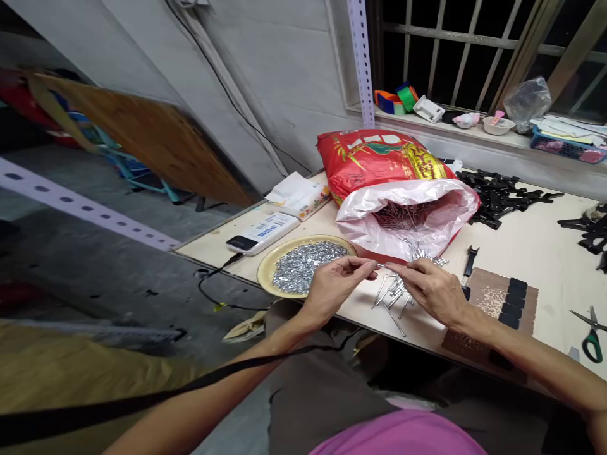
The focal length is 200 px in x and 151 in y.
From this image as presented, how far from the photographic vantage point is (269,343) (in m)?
0.290

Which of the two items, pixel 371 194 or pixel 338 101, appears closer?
pixel 371 194

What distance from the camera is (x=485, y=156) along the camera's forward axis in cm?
56.2

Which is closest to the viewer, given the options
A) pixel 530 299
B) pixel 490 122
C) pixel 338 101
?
pixel 530 299

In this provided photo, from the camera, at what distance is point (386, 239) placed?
17.68 inches

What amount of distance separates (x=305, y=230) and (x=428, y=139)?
66.6 cm

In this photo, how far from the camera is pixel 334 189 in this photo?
472 millimetres

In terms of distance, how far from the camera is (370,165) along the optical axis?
0.486m

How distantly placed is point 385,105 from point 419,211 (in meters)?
0.625

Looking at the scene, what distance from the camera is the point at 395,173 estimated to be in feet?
1.527

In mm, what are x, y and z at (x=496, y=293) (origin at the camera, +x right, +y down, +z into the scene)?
(356, 184, 294)

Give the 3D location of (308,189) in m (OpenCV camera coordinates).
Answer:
(0.012, -0.133, 0.612)

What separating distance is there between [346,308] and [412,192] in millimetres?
335

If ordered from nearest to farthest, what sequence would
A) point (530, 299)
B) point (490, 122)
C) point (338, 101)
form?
1. point (530, 299)
2. point (490, 122)
3. point (338, 101)

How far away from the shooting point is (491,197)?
45.1cm

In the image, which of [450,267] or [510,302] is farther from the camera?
[450,267]

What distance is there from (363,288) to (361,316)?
69 millimetres

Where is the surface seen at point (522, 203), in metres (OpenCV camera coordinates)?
(0.643, -0.110, 0.428)

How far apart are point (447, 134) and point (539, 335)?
2.811ft

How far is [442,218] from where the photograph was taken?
42.5 cm

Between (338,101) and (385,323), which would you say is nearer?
(385,323)

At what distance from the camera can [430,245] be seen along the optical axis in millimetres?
419

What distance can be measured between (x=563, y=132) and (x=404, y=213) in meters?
0.597
